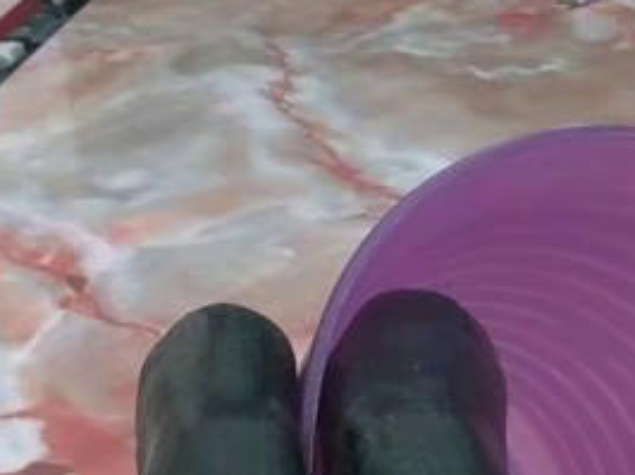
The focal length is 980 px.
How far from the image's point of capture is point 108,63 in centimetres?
64.4

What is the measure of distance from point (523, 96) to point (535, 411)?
0.414 m

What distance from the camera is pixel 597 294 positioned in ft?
0.446

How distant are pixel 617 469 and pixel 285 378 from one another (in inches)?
2.86

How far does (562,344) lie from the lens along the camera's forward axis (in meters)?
0.140

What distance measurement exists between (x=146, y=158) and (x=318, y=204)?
10.7 centimetres

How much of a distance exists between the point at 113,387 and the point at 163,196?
0.479 feet

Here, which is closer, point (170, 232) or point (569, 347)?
point (569, 347)

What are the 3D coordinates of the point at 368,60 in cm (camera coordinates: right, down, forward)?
(3.0, -10.7, 60.6)

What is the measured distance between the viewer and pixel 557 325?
5.45 inches

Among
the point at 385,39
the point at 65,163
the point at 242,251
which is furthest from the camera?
the point at 385,39

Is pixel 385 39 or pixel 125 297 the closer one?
pixel 125 297

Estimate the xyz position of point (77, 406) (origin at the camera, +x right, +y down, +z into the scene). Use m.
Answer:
(-0.079, 0.055, 0.309)

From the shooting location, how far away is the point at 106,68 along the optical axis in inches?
24.92

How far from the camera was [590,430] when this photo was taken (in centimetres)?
14.3

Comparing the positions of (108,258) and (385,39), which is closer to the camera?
(108,258)

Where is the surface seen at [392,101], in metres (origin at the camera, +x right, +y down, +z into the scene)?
(0.040, -0.073, 0.539)

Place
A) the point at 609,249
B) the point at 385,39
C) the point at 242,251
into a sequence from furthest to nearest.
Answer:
the point at 385,39 → the point at 242,251 → the point at 609,249

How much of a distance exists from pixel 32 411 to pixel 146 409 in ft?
0.772

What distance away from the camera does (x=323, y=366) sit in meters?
0.095

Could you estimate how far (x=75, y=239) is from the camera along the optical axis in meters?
0.415

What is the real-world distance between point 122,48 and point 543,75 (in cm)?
28.3

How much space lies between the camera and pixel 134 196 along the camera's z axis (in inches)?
17.67
